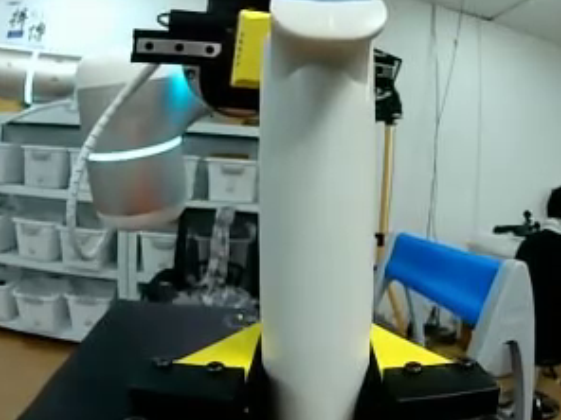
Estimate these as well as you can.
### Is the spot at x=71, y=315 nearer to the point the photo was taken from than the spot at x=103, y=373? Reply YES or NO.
NO

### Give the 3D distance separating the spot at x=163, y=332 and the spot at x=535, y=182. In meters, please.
About 3.30 metres, straight-line.

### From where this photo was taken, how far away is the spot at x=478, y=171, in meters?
Depth: 2.87 metres.

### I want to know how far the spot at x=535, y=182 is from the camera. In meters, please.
Looks like 2.96 metres.

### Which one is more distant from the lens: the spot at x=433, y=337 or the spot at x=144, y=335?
The spot at x=433, y=337 sits farther back.

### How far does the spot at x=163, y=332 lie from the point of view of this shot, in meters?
It's about 0.81 metres away.

